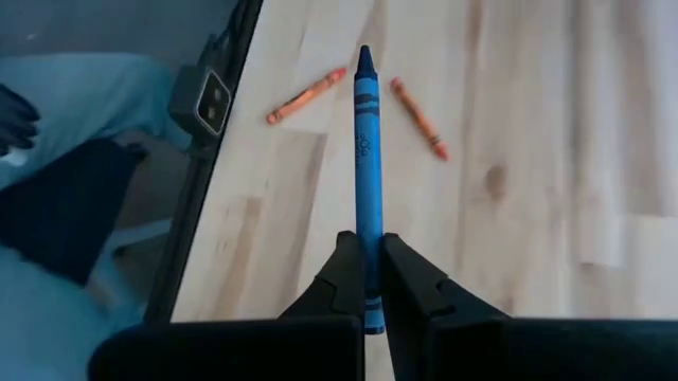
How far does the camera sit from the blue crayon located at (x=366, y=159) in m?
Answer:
Depth: 0.102 metres.
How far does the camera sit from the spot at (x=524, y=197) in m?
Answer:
Depth: 0.299 metres.
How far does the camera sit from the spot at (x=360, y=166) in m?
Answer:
Depth: 0.102 metres.
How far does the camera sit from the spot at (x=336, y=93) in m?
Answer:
Depth: 0.327 metres.
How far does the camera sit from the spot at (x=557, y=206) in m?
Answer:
Depth: 0.297 metres.
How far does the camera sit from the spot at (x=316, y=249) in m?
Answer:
Depth: 0.287 metres.
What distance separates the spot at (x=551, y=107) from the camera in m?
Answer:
The spot at (x=551, y=107) sits about 0.323 metres away.
